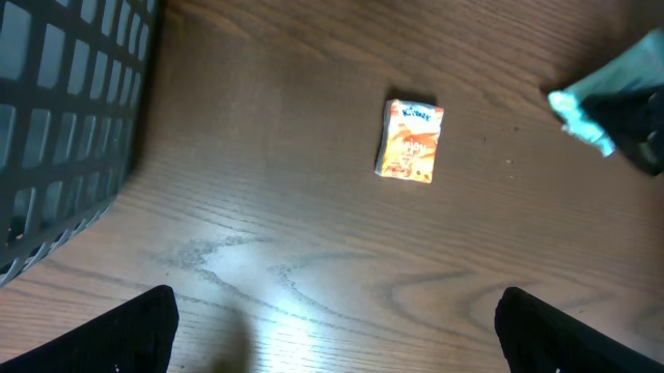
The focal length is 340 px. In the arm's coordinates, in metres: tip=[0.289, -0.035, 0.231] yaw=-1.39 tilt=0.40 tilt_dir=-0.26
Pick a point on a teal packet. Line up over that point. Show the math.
Teal packet: at (633, 73)
Spot straight below the gripper: (289, 197)
Gap right in the picture ≈ 0.328 m
Gap up in the picture ≈ 0.125 m
Picture right, in the arm's axes = (cos(yaw), sin(yaw)) = (cos(-1.39), sin(-1.39)) = (0.180, -0.984)
Picture up, in the arm's axes = (-sin(yaw), cos(yaw)) = (0.984, 0.180)
Move = gap right × picture right + gap up × picture up = 0.328 × (0.180, -0.984) + 0.125 × (0.984, 0.180) = (0.182, -0.300) m
New position = tip + move = (0.289, -0.035) + (0.182, -0.300) = (0.471, -0.335) m
Length of the move = √(0.182² + (-0.300)²) = 0.351 m
Already lined up (within 0.02 m)? 0.351 ≥ 0.02, so no
